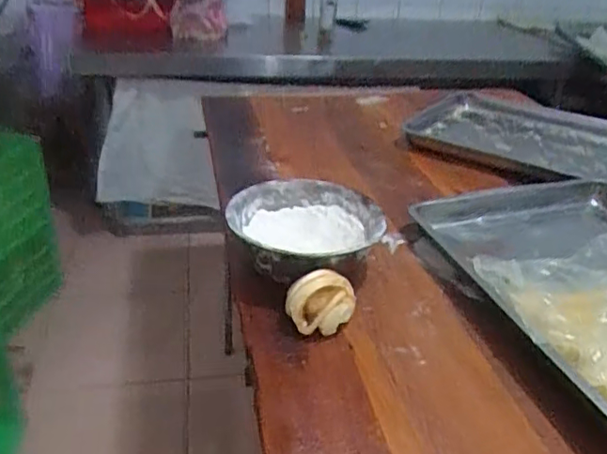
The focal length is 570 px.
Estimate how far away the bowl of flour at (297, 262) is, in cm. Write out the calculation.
Endpoints: (230, 235), (384, 213)
Physical size ≈ 22.8 cm
Size in the image = √((384 - 230)² + (235 - 213)²) = 156 px
Distance = focal length · physical size / size in the image = 570 · 22.8 / 156 = 83.3 cm
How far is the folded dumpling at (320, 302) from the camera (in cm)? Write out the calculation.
Endpoints: (285, 302), (356, 302)
Physical size ≈ 8.9 cm
Size in the image = 356 - 285 = 71 px
Distance = focal length · physical size / size in the image = 570 · 8.9 / 71 = 71.5 cm
